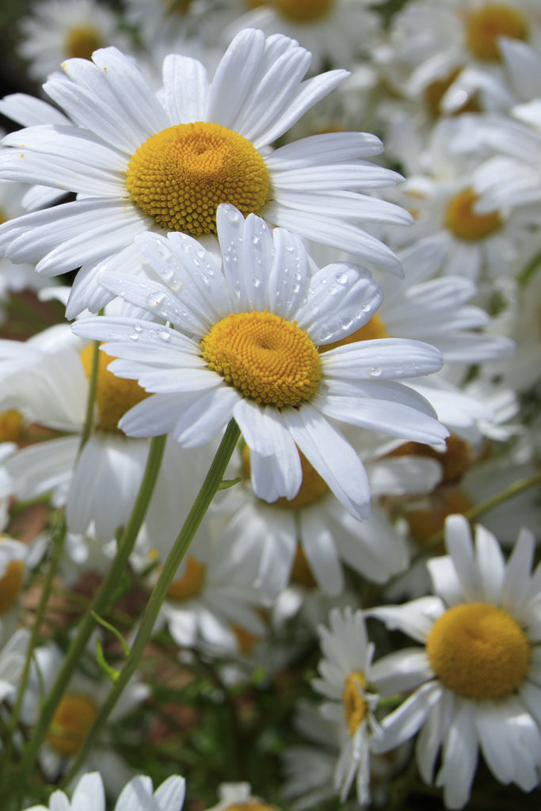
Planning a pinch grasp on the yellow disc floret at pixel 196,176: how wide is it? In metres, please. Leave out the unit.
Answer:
0.026
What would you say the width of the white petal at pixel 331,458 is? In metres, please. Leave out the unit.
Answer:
0.007
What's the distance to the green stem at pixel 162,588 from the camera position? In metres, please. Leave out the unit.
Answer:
0.213
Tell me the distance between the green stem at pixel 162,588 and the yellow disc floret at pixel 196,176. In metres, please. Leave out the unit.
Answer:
0.074
